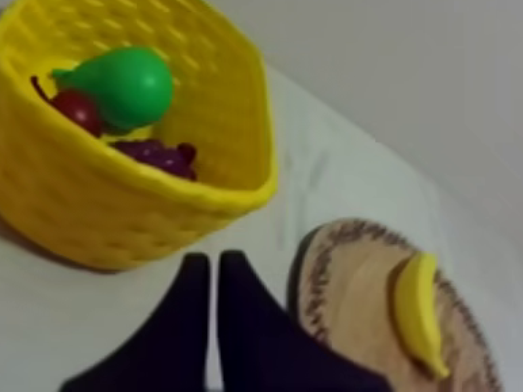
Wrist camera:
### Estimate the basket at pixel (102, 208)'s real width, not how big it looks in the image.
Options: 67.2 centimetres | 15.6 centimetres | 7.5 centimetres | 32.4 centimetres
15.6 centimetres

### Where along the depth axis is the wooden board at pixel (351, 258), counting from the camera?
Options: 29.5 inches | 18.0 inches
18.0 inches

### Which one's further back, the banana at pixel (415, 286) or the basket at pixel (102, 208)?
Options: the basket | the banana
the banana

